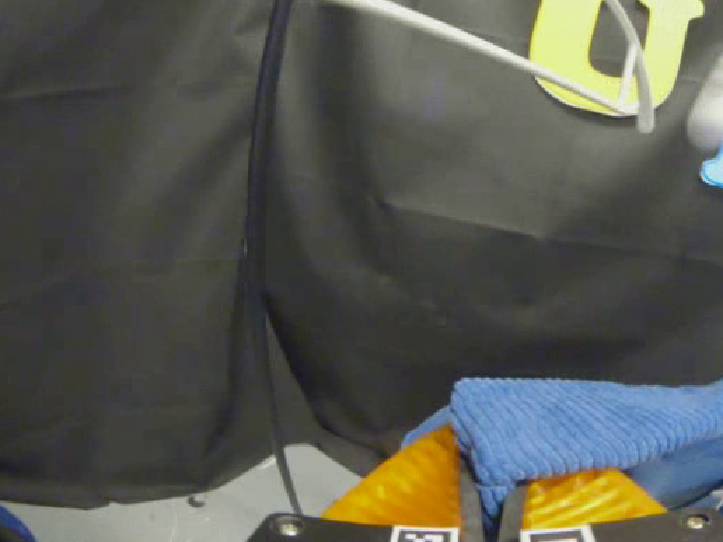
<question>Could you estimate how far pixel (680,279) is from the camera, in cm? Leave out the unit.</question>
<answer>67.6</answer>
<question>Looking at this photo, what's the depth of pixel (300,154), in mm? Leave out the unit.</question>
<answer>840</answer>
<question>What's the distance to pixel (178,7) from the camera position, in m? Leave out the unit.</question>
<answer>0.616</answer>
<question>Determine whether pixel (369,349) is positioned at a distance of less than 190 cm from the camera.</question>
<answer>yes</answer>
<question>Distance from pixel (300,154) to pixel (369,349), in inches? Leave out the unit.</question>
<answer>18.2</answer>
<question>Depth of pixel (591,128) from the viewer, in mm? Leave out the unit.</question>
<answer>658</answer>
